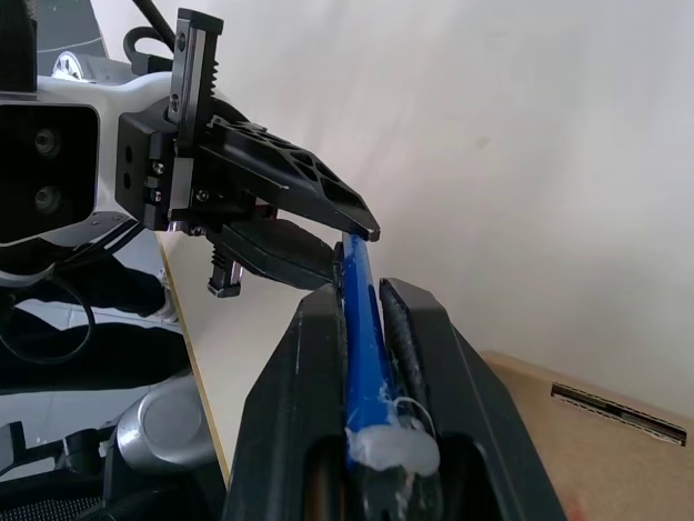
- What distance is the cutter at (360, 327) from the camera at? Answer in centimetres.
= 7.4
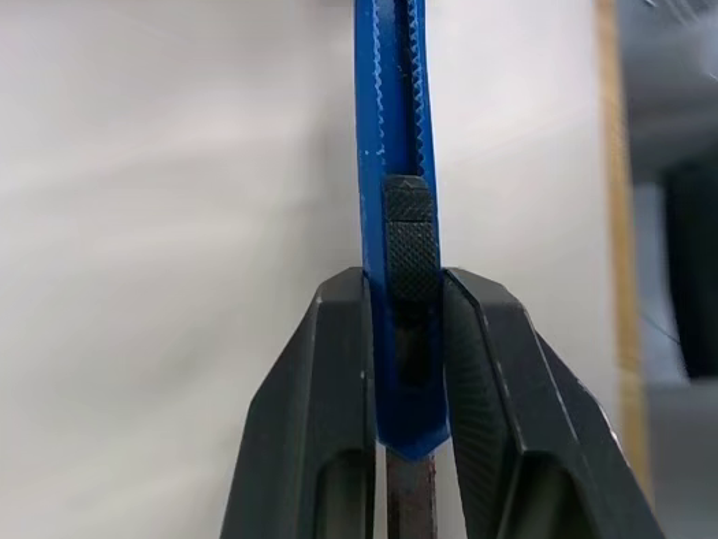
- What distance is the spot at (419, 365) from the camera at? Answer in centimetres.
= 9.2
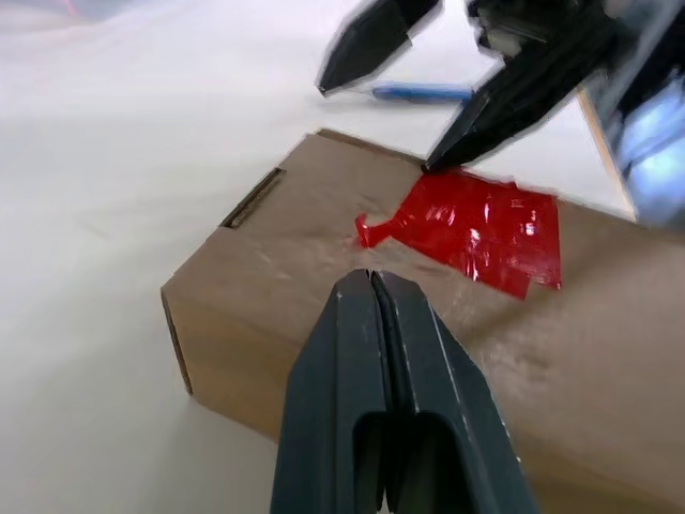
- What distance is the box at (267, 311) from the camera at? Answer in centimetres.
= 10.4
